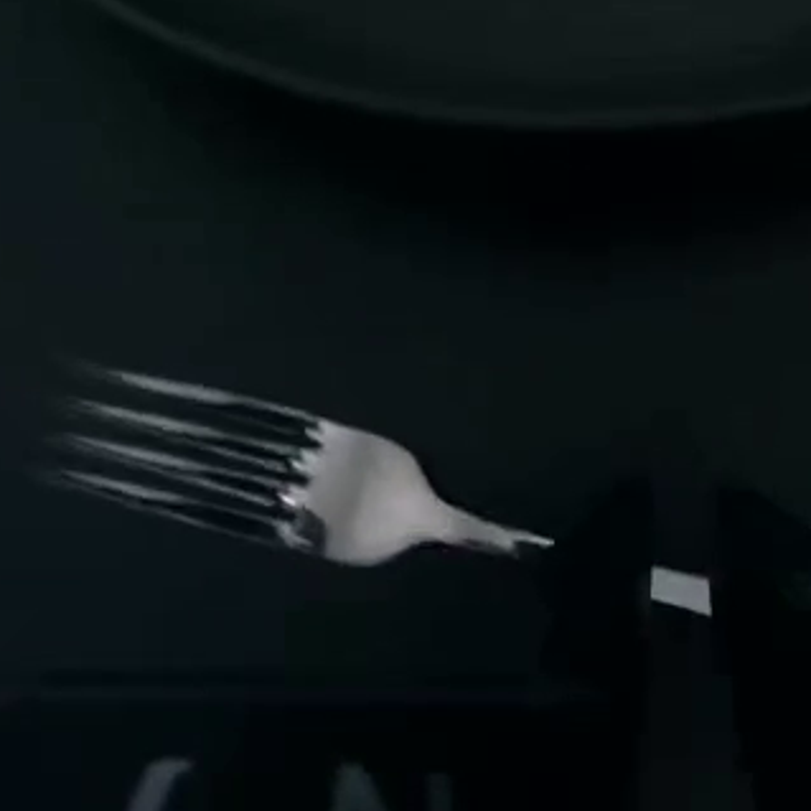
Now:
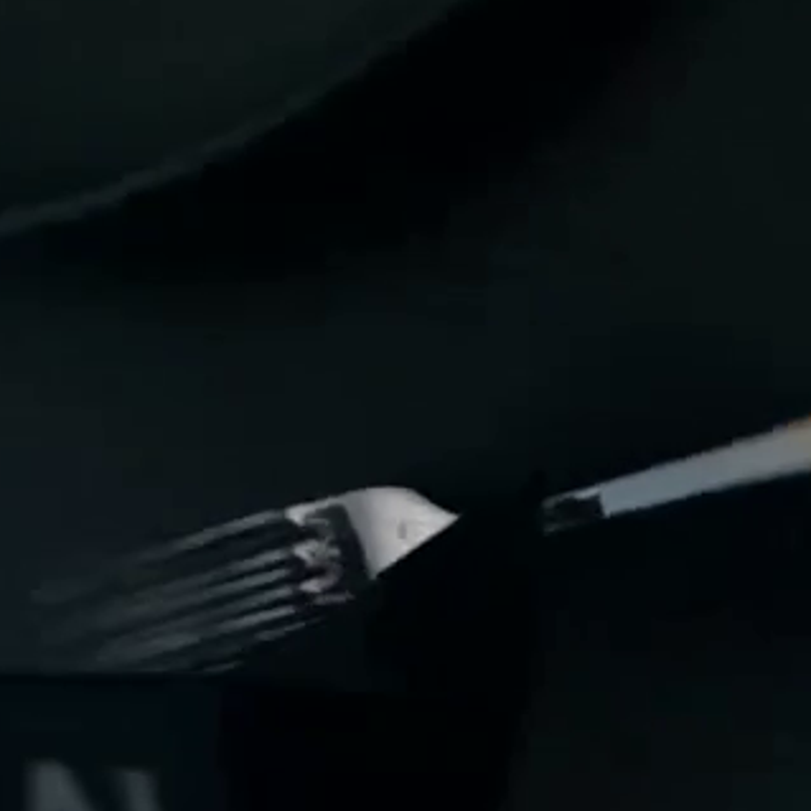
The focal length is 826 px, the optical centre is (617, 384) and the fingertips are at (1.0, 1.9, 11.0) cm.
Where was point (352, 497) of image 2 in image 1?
[360, 434]
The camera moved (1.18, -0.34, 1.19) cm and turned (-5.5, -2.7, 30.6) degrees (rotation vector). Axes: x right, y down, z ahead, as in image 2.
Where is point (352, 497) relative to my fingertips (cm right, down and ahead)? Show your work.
Match in image 1: (360, 434)
Lens distortion: small
Corrected for the turn = (360, 434) rotated by (5.5, 2.7, -30.6) degrees = (442, 469)
Parallax in x = 442 - 352 = 90 px
Pixels from centre = 442 - 617 = -175 px
Depth = (focal length * move right - pixels from centre * move ahead) / parallax = (826 * 1.18 - (-175) * 1.19) / 90 = (974.68 - (-208.25)) / 90 = 1182.93 / 90 = 13.1 cm
Right of the camera = (x - centre x) * depth / focal length = (352 - 617) * 13.1 / 826 = -4.2 cm
Down from the camera = (y - centre y) * depth / focal length = (497 - 384) * 13.1 / 826 = 1.8 cm
Offset = (right, down, depth) - fingertips = (-4.2, 1.8, 13.1) - (1.0, 1.9, 11.0) = (-5.2, -0.1, 2.1) cm
Is that point where the fingertips would close? no
